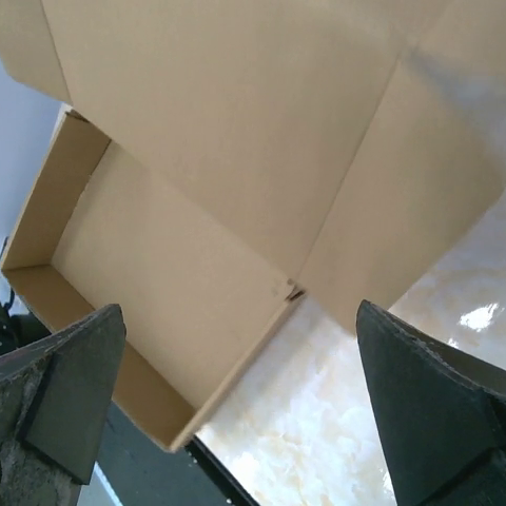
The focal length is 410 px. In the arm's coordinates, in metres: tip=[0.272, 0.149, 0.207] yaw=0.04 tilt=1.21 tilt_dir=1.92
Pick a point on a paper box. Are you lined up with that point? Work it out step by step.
Paper box: pixel (105, 234)
Spot straight below the gripper: (412, 333)
Error right in the image ≈ -0.278 m
Error up in the image ≈ 0.103 m
Image right, in the arm's axes = (cos(yaw), sin(yaw)) = (cos(0.04), sin(0.04)) = (0.999, 0.040)
Image up, in the arm's axes = (-sin(yaw), cos(yaw)) = (-0.040, 0.999)
Move = error right * image right + error up * image up = -0.278 * (0.999, 0.040) + 0.103 * (-0.040, 0.999) = (-0.282, 0.092) m
Target = tip + move = (0.272, 0.149) + (-0.282, 0.092) = (-0.010, 0.241) m
Distance to move = sqrt((-0.282)^2 + 0.092^2) = 0.297 m
Lined up (within 0.02 m)? 0.297 >= 0.02, so no
